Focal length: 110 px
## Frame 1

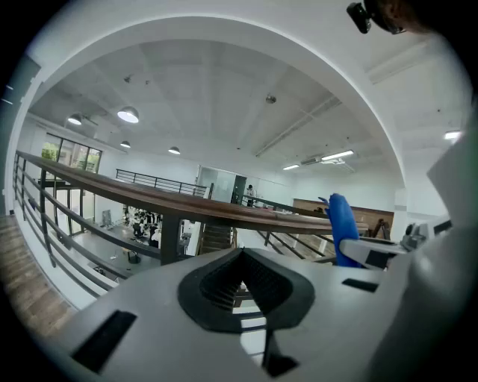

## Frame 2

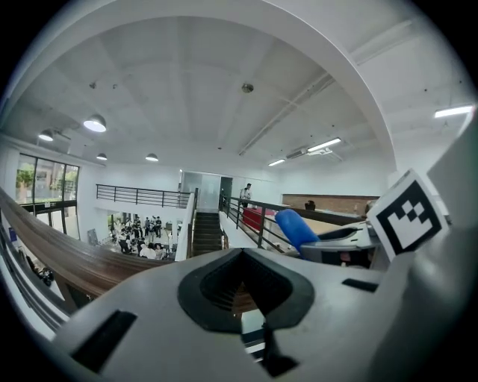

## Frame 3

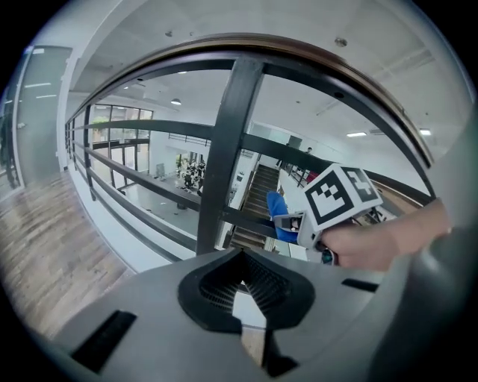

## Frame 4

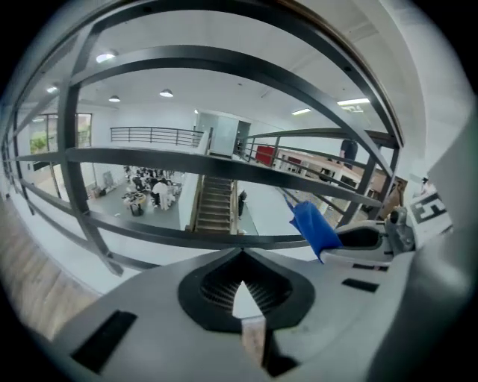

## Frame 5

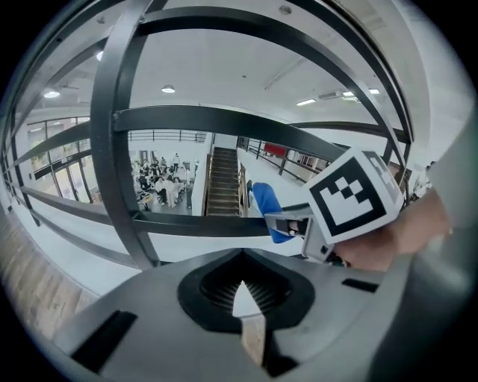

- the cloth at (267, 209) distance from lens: 0.23 meters
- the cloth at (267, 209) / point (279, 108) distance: 6.82 meters
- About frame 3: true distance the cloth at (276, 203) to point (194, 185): 7.23 meters
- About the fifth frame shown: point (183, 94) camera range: 4.11 meters
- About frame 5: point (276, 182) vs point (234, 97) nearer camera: point (276, 182)
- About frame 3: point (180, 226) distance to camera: 4.11 meters
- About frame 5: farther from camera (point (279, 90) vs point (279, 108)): point (279, 108)
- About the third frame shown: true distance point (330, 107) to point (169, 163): 10.14 meters
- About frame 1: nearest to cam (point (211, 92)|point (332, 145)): point (211, 92)
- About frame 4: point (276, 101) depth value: 4.77 meters
